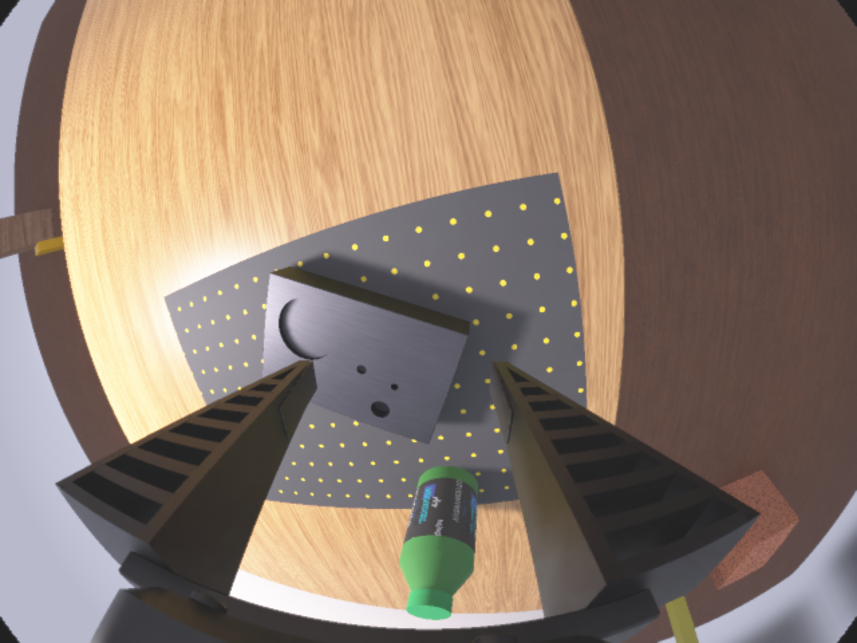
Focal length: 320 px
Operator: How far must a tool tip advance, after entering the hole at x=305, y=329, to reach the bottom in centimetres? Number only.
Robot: 0.5
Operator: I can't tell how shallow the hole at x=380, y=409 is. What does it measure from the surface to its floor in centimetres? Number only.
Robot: 0.8
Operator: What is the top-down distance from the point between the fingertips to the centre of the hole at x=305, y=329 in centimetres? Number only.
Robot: 8.8
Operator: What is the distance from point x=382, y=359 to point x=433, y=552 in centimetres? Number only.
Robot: 13.7
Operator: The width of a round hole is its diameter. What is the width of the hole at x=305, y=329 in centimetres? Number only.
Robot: 4.5
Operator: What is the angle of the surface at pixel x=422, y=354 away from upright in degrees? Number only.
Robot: 90
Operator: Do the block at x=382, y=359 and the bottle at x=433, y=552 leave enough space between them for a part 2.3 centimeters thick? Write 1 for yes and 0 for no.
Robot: 1
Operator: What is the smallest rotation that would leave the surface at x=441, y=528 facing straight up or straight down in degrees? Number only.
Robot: 90
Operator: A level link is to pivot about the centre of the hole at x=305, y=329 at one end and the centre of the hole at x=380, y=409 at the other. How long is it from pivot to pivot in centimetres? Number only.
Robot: 7.6
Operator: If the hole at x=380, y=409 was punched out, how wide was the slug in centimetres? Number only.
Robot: 1.4
